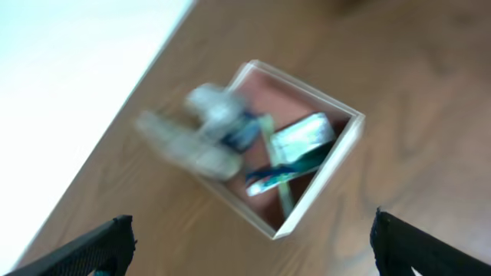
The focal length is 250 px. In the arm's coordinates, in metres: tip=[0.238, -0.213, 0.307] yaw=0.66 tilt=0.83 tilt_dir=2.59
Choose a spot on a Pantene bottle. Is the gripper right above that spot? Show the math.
Pantene bottle: pixel (203, 157)
Where the gripper would land: (320, 221)
Gap right in the image ~ -0.131 m
Gap up in the image ~ 0.080 m
Image right, in the arm's axes = (cos(yaw), sin(yaw)) = (cos(0.66), sin(0.66)) = (0.790, 0.613)
Image up, in the arm's axes = (-sin(yaw), cos(yaw)) = (-0.613, 0.790)
Move = gap right * image right + gap up * image up = -0.131 * (0.790, 0.613) + 0.080 * (-0.613, 0.790) = (-0.153, -0.017) m
New position = tip + move = (0.238, -0.213) + (-0.153, -0.017) = (0.085, -0.230) m
Distance to move = sqrt((-0.153)**2 + (-0.017)**2) = 0.154 m
Lined up (within 0.02 m)? 0.154 >= 0.02, so no
